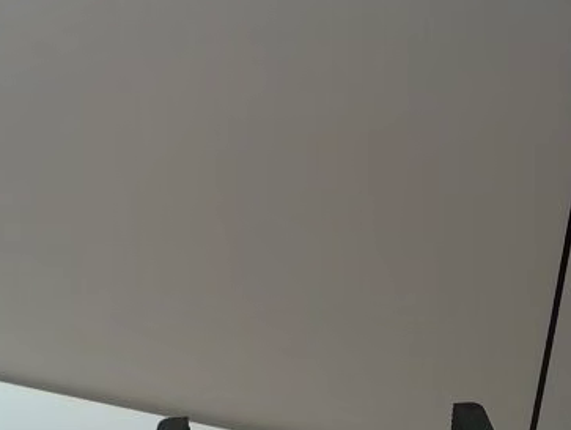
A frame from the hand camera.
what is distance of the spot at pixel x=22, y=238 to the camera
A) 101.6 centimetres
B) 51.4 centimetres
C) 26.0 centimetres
B) 51.4 centimetres
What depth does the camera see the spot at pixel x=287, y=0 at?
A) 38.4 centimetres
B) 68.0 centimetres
A) 38.4 centimetres
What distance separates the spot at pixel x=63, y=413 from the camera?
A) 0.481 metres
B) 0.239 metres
A) 0.481 metres
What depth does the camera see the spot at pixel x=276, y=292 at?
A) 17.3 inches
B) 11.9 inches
A) 17.3 inches
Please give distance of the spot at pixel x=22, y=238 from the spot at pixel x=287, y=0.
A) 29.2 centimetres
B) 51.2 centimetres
A) 29.2 centimetres
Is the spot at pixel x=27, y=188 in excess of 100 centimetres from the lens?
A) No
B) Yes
A) No
